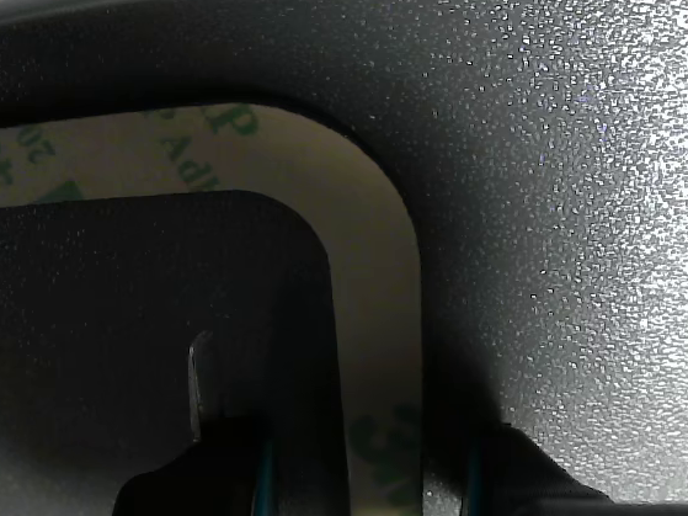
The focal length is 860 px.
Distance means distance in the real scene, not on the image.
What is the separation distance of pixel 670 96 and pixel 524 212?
0.025 meters

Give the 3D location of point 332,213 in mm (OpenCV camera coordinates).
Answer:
(-1, -6, 107)

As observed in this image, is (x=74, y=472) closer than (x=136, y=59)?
No

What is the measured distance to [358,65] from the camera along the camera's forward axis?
0.326 ft

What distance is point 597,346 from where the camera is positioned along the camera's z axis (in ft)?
0.383

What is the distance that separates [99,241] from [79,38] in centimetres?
2.8

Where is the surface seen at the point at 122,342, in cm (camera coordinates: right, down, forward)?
(-3.1, 1.2, 11.7)

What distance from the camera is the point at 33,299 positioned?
114mm

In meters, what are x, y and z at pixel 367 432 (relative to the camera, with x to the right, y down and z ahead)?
(0.003, 0.025, 0.121)

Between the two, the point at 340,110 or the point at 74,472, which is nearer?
the point at 340,110

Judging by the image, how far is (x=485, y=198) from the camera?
10.7 centimetres

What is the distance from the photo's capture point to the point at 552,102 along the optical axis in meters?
0.101

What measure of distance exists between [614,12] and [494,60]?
0.017m

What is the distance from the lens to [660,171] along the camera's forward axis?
0.105 meters

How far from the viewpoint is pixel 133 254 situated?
4.34 inches

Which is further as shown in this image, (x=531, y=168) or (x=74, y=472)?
(x=74, y=472)

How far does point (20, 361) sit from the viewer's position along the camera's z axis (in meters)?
0.119

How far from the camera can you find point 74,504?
0.132 m

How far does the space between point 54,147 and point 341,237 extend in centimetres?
3.9

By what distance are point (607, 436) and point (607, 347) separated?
0.017 m

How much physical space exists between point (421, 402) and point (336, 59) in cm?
5.0
